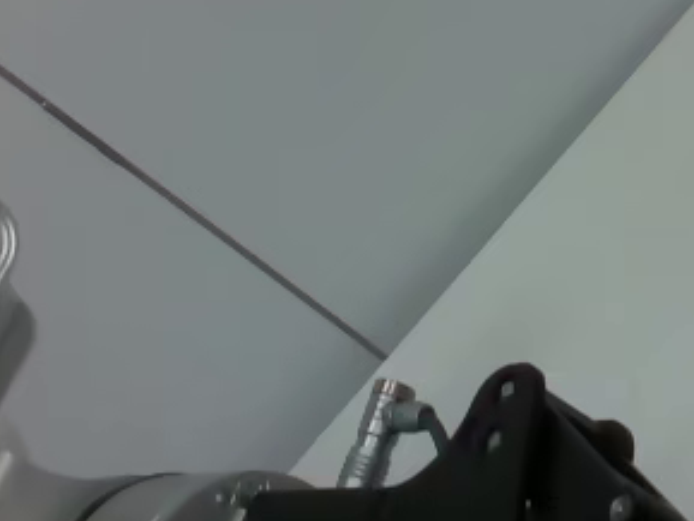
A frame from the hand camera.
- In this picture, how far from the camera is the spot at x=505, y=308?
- 688 mm
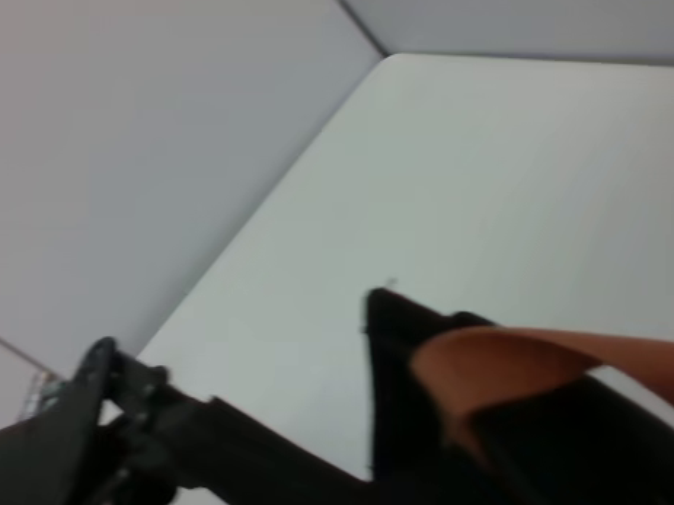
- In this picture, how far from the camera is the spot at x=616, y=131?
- 543 mm
